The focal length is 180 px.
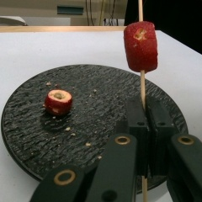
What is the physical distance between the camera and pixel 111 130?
0.211 m

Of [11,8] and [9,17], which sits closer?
[11,8]

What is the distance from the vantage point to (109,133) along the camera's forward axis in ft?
0.681

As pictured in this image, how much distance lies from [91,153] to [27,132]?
0.065 metres

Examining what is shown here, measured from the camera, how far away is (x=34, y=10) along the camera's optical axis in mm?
1412

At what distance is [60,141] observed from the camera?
0.189 meters

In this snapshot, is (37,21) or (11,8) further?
(37,21)

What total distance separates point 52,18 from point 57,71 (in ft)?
4.742

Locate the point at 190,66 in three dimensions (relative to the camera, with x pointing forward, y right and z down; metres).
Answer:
(0.411, 0.214, -0.084)

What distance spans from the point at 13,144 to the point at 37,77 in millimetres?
107

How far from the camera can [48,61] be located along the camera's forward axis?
33.0cm

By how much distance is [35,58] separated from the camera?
1.091 ft

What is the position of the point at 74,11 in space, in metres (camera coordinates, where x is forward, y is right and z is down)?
(1.464, -0.202, -0.703)

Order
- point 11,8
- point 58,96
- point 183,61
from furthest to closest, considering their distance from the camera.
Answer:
1. point 11,8
2. point 183,61
3. point 58,96

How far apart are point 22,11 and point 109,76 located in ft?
4.581

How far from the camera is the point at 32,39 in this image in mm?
393

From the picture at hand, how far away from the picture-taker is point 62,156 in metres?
0.174

